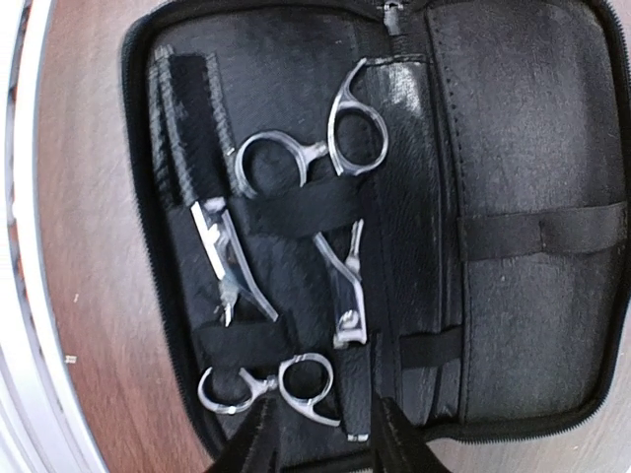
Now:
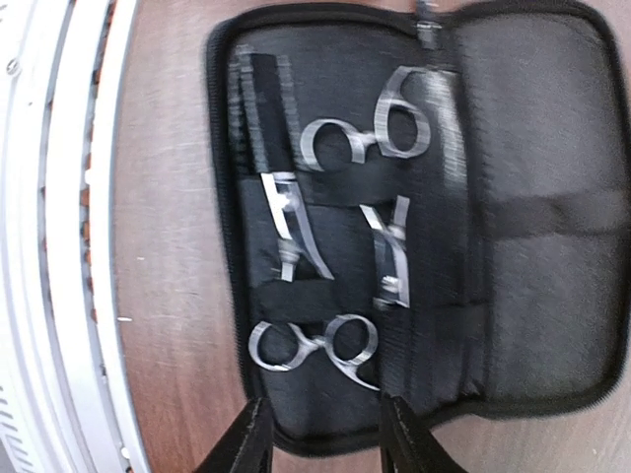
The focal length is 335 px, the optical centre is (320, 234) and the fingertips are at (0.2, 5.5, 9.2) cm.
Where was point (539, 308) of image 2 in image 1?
[518, 332]
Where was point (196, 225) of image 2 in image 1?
[126, 261]
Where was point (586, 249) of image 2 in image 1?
[573, 269]
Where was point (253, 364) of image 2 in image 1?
[203, 407]
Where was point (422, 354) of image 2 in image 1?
[387, 384]
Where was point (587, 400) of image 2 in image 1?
[566, 422]
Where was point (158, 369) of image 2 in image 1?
[111, 406]
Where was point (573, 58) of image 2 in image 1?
[567, 46]
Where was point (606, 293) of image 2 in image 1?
[593, 313]
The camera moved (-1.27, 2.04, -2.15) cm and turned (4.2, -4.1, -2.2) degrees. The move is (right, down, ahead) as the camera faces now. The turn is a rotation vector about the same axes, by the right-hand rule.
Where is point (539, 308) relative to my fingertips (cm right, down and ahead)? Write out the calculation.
In image 1: (518, 332)
Lens distortion: large, but it has little effect on this depth
With the camera's turn undone = (518, 332) rotated by (-4.2, 4.1, 2.2) degrees = (553, 373)
Parallax in y = 373 - 308 = 65 px
Pixels from centre = 373 - 234 = 139 px
Depth = (focal length × move down - pixels from centre × move ahead) / parallax = (335 × 2.04 - 139 × (-2.15)) / 65 = (683.4 - (-298.85)) / 65 = 982.25 / 65 = 15.1 cm
Right of the camera ≈ 11.9 cm
Down from the camera ≈ 4.0 cm
From the fingertips = (right, down, depth) - fingertips = (11.9, 4.0, 15.1) - (0.2, 5.5, 9.2) = (11.7, -1.5, 5.9) cm
Would closing now pinch that exact spot? no
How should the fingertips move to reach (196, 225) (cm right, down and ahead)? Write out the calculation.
In image 1: (126, 261)
Lens distortion: large, but it has little effect on this depth
With the camera's turn undone = (126, 261) rotated by (-4.2, 4.1, 2.2) degrees = (154, 278)
Parallax in y = 278 - 225 = 53 px
Pixels from centre = 278 - 234 = 44 px
Depth = (focal length × move down - pixels from centre × move ahead) / parallax = (335 × 2.04 - 44 × (-2.15)) / 53 = (683.4 - (-94.6)) / 53 = 778 / 53 = 14.7 cm
Right of the camera ≈ -5.7 cm
Down from the camera ≈ -0.4 cm
From the fingertips = (right, down, depth) - fingertips = (-5.7, -0.4, 14.7) - (0.2, 5.5, 9.2) = (-5.9, -5.9, 5.5) cm
Would closing now pinch that exact spot? no
